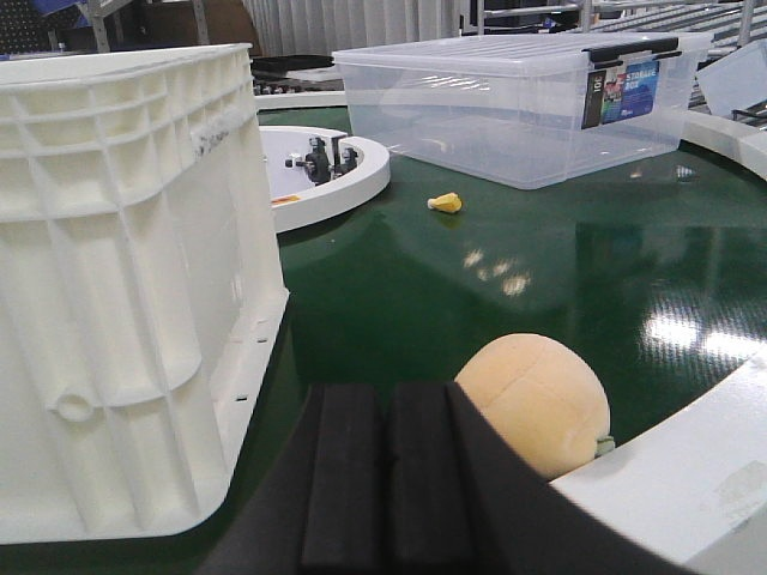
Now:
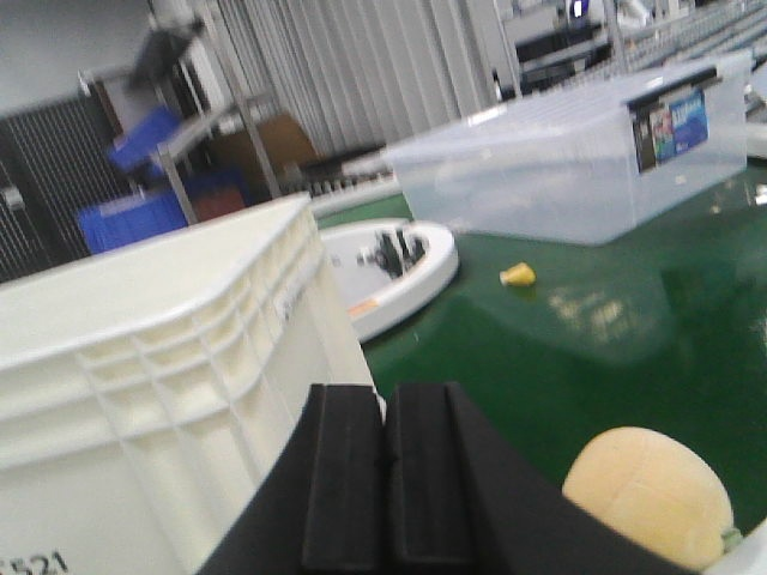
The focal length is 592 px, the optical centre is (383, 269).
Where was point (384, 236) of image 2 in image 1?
[318, 140]
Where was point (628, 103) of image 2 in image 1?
[590, 51]
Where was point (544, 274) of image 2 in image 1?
[469, 207]
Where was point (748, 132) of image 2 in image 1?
[687, 116]
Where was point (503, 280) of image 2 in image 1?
[430, 203]
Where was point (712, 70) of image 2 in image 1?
[675, 40]
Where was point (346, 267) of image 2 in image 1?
[273, 165]
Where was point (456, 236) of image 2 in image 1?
[391, 155]
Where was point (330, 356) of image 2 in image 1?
[241, 228]
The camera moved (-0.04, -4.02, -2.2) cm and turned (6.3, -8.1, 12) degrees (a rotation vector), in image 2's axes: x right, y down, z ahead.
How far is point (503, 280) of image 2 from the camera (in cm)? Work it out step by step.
Match in image 1: (430, 203)
Lens distortion: small
Corrected for the turn = (430, 203) rotated by (-6.3, 8.1, -12) degrees = (506, 250)
Shift in y = 250 − 280 = -30 px
Pixels from centre = 250 − 269 = -19 px
Depth = (focal length × move down − pixels from centre × move ahead) / shift = (592 × (-4.02) − (-19) × (-2.2)) / (-30) = (-2379.84 − 41.8) / (-30) = -2421.64 / (-30) = 80.7 cm
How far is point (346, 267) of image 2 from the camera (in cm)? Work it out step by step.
Match in image 1: (273, 165)
Lens distortion: small
Corrected for the turn = (273, 165) rotated by (-6.3, 8.1, -12) degrees = (346, 248)
Shift in y = 248 − 267 = -19 px
Pixels from centre = 248 − 269 = -21 px
Depth = (focal length × move down − pixels from centre × move ahead) / shift = (592 × (-4.02) − (-21) × (-2.2)) / (-19) = (-2379.84 − 46.2) / (-19) = -2426.04 / (-19) = 127.7 cm
